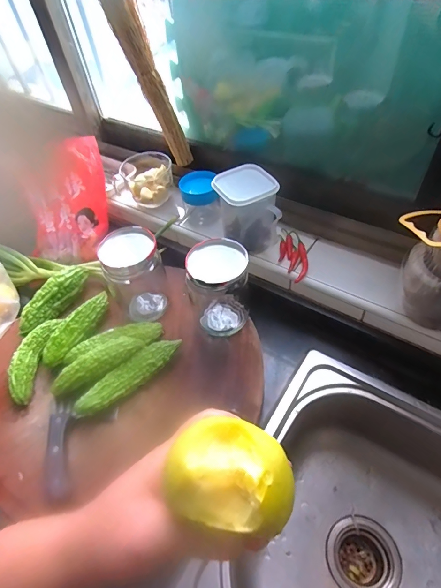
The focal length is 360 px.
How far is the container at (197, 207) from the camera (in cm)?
69.2
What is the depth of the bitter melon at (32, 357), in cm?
56.8
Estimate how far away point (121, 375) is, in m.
0.51
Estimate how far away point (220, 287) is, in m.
0.50
